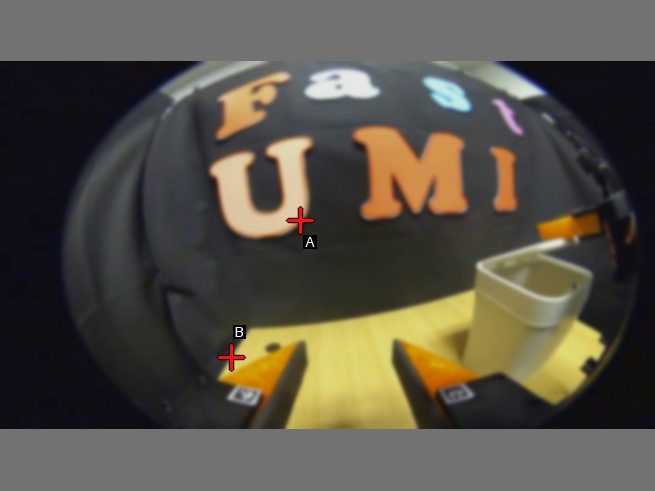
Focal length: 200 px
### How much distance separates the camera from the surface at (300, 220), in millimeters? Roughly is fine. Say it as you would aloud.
five hundred nineteen millimetres

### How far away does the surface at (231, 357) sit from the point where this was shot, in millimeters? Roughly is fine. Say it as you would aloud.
four hundred sixty-seven millimetres

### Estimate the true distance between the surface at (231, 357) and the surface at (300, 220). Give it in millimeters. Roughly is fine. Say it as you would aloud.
five hundred thirty-seven millimetres

